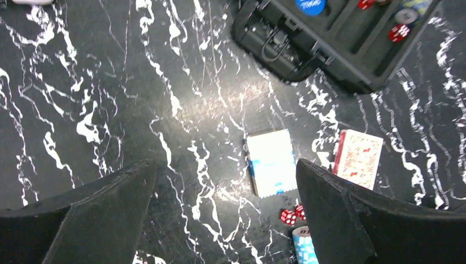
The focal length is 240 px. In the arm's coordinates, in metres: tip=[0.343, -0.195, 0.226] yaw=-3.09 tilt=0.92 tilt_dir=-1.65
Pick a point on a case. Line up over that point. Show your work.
Case: at (337, 41)
Where the gripper would land: (203, 150)
Error right in the picture ≈ 0.183 m
Error up in the picture ≈ 0.155 m
Picture right, in the arm's axes = (cos(yaw), sin(yaw)) = (cos(-3.09), sin(-3.09)) = (-0.999, -0.052)
Picture up, in the arm's axes = (-sin(yaw), cos(yaw)) = (0.052, -0.999)
Move = error right × picture right + error up × picture up = 0.183 × (-0.999, -0.052) + 0.155 × (0.052, -0.999) = (-0.175, -0.164) m
Target = tip + move = (0.343, -0.195) + (-0.175, -0.164) = (0.168, -0.359) m
Length of the move = √((-0.175)² + (-0.164)²) = 0.240 m
Already lined up (within 0.02 m)? 0.240 ≥ 0.02, so no
